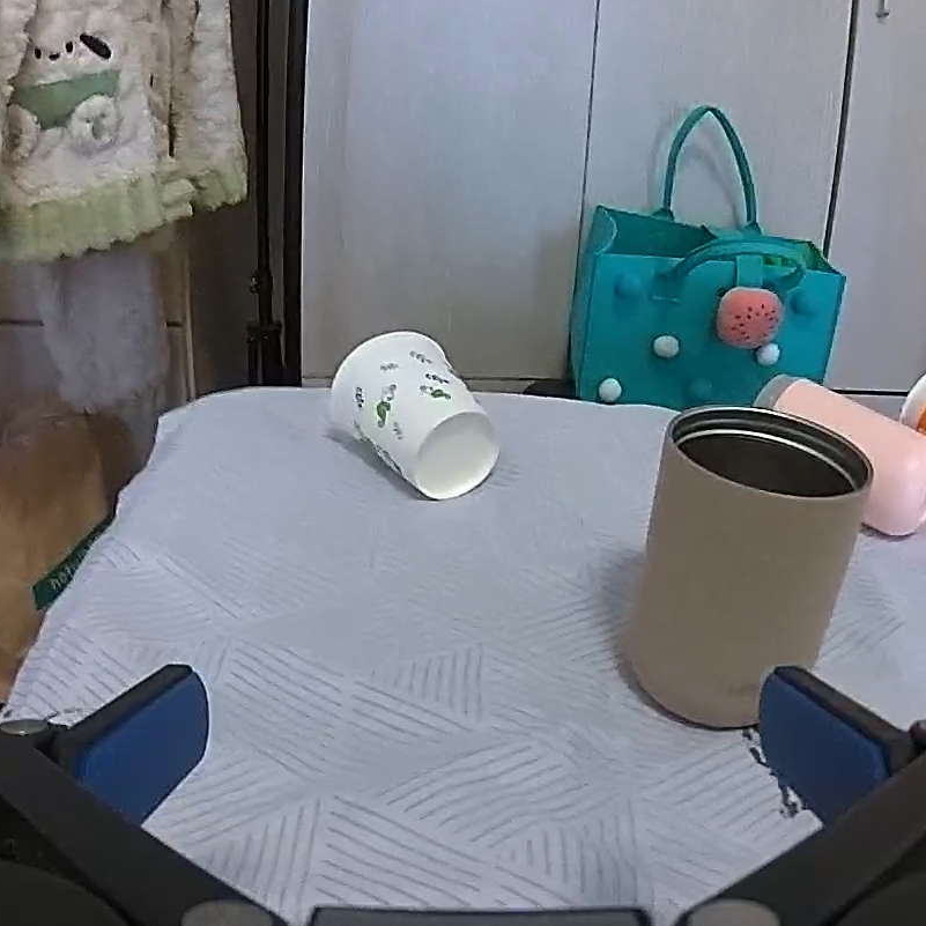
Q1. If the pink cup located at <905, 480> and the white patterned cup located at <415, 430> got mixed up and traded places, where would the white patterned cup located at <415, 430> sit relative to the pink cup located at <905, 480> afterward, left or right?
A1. right

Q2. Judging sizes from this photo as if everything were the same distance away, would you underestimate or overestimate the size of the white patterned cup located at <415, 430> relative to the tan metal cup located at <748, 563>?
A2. underestimate

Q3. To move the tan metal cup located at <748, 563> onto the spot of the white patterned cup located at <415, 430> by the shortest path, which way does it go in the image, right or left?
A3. left

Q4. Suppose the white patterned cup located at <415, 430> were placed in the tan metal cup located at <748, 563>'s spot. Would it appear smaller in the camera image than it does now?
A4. no

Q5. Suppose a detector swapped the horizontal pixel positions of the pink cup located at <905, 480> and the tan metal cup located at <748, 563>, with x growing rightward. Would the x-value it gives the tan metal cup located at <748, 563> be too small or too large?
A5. too large

